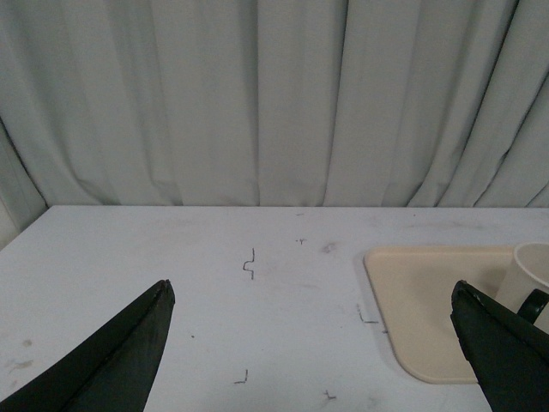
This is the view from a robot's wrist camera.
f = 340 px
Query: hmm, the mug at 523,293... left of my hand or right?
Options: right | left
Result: right
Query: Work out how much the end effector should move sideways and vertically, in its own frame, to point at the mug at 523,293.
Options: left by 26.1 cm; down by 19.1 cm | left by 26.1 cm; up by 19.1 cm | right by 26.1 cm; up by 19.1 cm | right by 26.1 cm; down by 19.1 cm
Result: right by 26.1 cm; down by 19.1 cm
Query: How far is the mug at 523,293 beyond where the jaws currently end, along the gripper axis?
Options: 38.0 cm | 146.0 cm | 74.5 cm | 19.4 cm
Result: 19.4 cm
